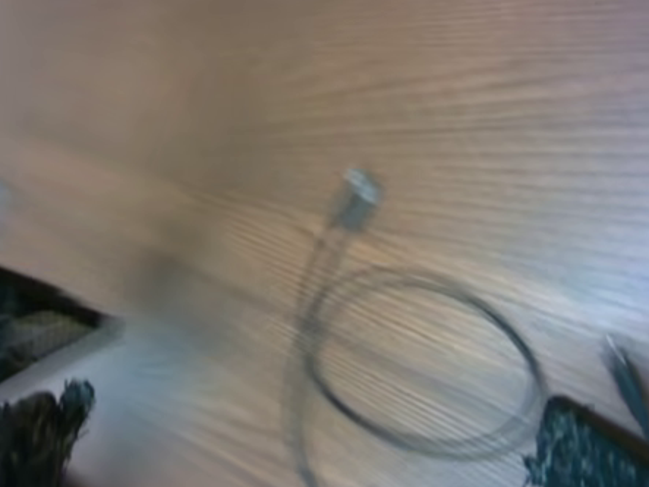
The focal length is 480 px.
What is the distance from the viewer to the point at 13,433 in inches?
2.89

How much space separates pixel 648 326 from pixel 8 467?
0.26 metres

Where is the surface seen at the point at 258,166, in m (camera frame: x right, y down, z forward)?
(-0.056, -0.064, 0.397)

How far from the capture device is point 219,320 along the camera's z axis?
1.327 ft

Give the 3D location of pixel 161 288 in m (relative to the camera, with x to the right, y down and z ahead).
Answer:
(-0.158, 0.043, 0.455)

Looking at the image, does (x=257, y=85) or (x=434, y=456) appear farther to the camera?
(x=257, y=85)

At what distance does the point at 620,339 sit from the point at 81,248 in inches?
21.39

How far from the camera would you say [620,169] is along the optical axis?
9.64 inches

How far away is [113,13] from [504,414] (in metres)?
0.61

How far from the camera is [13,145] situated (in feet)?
2.38

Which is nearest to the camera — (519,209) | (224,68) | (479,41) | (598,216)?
(598,216)

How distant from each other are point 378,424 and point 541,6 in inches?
10.68

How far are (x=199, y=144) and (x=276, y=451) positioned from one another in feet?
0.91

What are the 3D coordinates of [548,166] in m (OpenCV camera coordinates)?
(0.123, -0.042, 0.265)

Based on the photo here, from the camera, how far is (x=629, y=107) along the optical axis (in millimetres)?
246

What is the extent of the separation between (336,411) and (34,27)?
0.77m

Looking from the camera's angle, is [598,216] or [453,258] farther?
[453,258]

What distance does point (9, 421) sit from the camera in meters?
0.07

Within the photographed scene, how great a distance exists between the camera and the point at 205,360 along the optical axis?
0.41 m

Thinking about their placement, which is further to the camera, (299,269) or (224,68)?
(224,68)

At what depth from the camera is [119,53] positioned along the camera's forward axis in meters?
0.56

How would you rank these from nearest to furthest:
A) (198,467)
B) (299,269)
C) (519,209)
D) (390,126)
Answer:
(519,209)
(390,126)
(299,269)
(198,467)

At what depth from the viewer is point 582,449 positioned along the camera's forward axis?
82 millimetres
